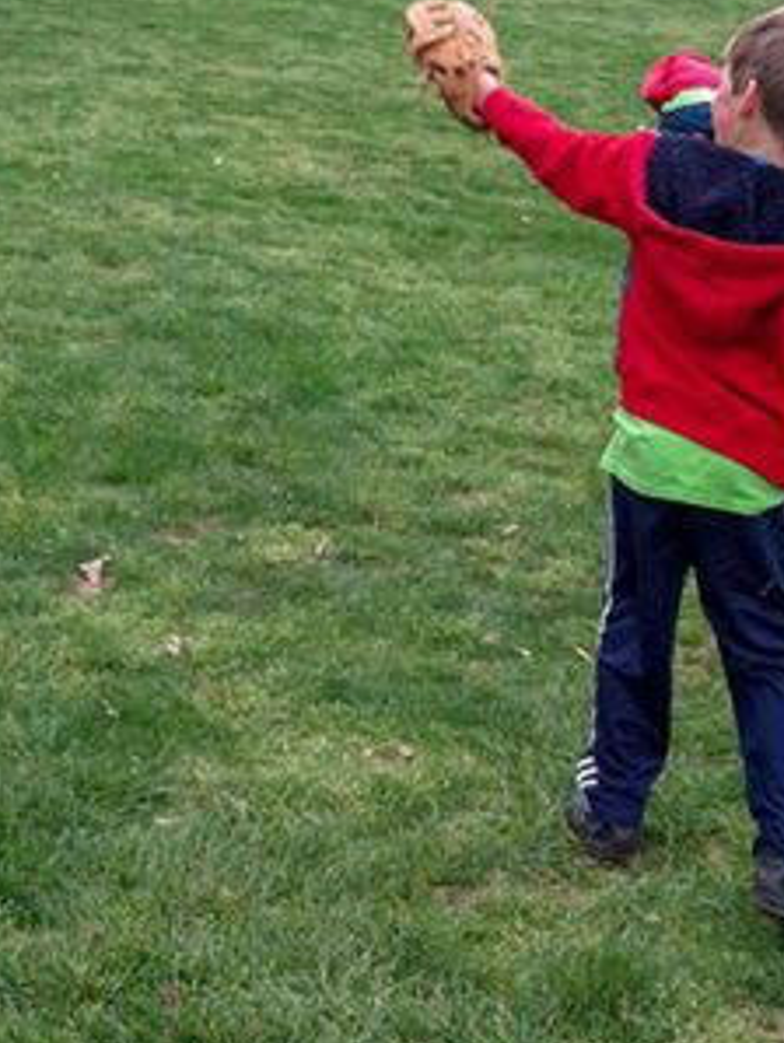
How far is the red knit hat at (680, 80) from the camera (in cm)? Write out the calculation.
Endpoints: (640, 87), (720, 71)
Physical span: about 16.4 cm
Span in pixels = sqrt((720 - 640)^2 + (87 - 71)^2) = 82 px
Focal length: about 1900 px
Depth = focal length * physical span / span in pixels = 1900 * 16.4 / 82 = 380.0 cm
